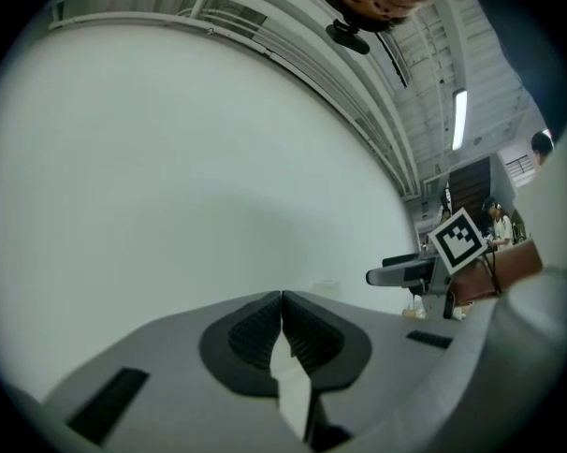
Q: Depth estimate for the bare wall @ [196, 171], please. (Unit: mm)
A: about 250 mm
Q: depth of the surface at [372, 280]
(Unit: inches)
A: about 8.3 in
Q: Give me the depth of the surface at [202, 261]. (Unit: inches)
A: about 8.7 in
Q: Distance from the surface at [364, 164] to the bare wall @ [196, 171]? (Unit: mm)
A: about 1323 mm
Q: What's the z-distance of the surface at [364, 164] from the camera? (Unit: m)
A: about 1.107 m
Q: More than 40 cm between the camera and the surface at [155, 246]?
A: no
